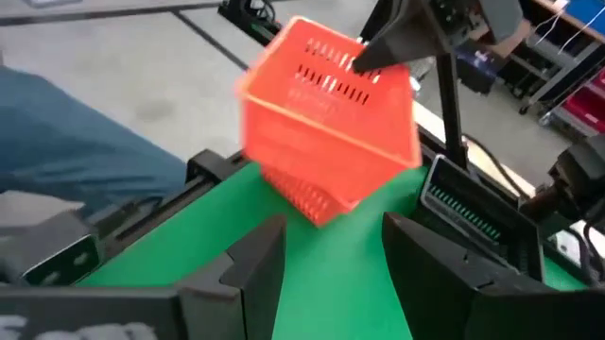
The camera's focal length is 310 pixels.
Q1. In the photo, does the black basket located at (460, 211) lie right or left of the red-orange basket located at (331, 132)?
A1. right

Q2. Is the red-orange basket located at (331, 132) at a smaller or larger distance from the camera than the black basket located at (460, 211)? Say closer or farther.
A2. closer

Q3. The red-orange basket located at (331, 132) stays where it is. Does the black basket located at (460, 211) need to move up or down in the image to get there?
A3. up

